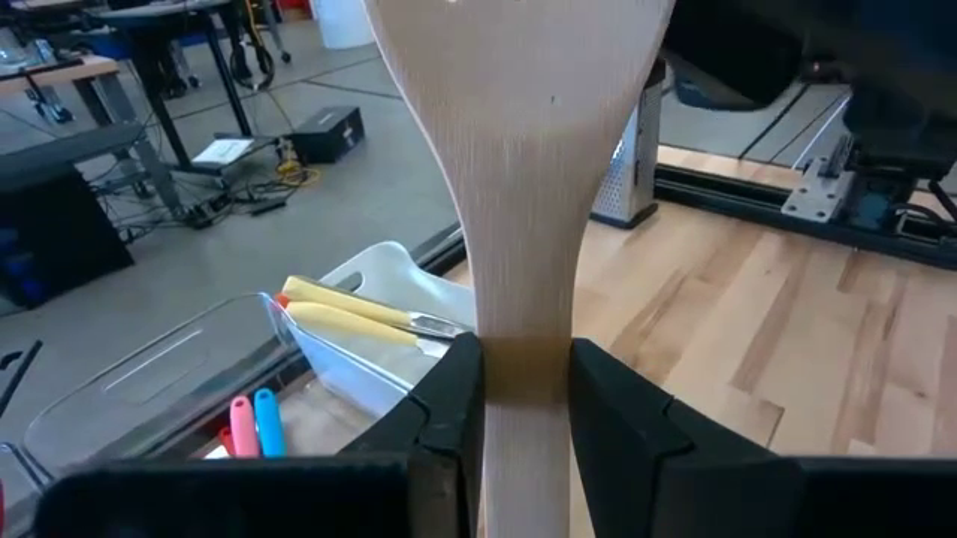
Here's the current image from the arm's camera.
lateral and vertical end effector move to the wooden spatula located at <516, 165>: 0cm to the left and 4cm up.
